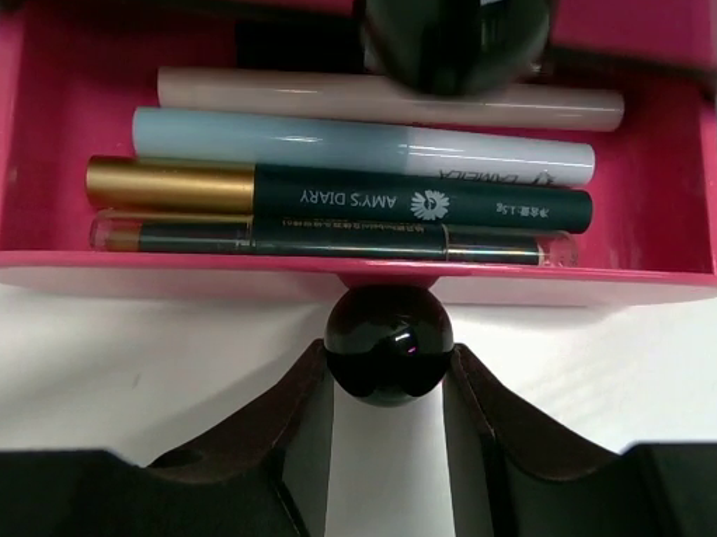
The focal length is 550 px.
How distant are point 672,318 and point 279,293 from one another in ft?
0.43

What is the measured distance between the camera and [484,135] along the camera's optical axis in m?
0.15

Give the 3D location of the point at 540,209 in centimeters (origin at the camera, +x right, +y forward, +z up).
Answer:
(4.8, 14.4, 1.6)

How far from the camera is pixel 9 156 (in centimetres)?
11.8

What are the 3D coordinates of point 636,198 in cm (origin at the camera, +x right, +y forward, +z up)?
(8.3, 15.9, 2.1)

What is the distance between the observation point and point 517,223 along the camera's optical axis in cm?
14.4

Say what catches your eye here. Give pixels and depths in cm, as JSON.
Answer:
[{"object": "open drawer", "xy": [28, 142], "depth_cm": 12.5}]

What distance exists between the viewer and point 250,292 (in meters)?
0.14

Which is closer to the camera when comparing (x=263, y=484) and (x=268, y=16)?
(x=263, y=484)

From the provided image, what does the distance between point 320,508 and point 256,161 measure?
82mm

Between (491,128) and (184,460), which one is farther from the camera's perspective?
(491,128)

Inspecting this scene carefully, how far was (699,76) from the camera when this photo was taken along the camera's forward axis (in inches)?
4.74

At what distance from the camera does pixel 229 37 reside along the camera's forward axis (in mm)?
152

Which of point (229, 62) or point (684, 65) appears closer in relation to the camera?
point (684, 65)

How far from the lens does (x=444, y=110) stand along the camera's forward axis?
0.477 feet

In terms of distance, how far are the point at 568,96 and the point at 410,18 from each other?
0.302ft

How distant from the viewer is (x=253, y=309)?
162 mm

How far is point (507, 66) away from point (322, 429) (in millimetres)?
78
